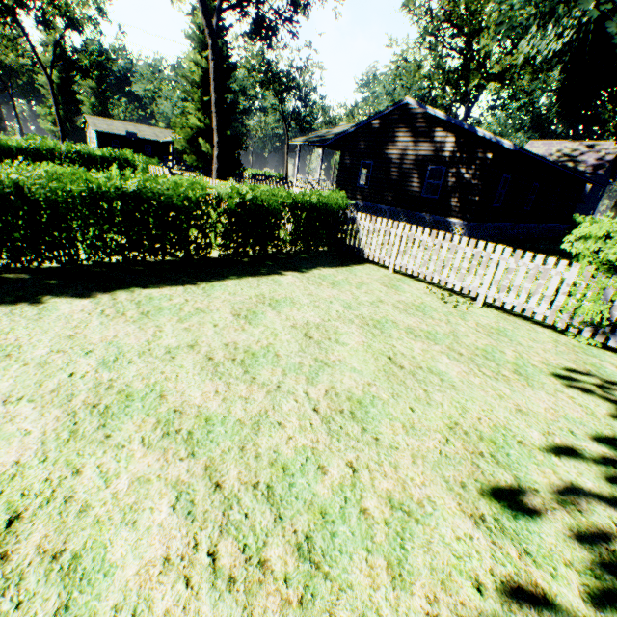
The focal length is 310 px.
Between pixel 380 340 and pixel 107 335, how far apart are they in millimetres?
3909

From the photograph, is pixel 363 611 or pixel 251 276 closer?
pixel 363 611

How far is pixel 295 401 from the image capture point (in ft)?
11.0

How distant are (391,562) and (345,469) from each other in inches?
28.1

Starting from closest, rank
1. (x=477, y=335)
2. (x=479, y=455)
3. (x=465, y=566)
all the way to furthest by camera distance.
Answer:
(x=465, y=566) → (x=479, y=455) → (x=477, y=335)

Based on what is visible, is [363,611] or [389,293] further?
[389,293]

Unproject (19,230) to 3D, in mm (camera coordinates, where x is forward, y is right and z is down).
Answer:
(4988, -4669, -1255)

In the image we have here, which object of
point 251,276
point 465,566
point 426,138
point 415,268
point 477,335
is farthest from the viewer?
point 426,138

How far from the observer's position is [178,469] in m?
2.46

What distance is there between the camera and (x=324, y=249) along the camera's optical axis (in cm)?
1062

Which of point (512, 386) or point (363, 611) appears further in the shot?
point (512, 386)

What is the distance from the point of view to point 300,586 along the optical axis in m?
1.86

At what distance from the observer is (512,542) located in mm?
2266

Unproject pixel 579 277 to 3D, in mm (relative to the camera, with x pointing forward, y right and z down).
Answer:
(5648, 4969, -574)

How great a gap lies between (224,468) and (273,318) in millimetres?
2885

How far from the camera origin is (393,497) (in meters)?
2.47

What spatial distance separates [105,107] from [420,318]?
3963 inches

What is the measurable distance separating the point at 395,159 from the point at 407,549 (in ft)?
65.4

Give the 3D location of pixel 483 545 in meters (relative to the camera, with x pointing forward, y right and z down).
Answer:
(2.22, 1.26, 1.70)

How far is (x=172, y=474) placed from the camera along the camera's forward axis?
7.93 feet

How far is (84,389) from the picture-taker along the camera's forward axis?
3.13 metres

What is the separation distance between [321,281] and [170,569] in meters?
5.97

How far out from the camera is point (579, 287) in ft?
18.6
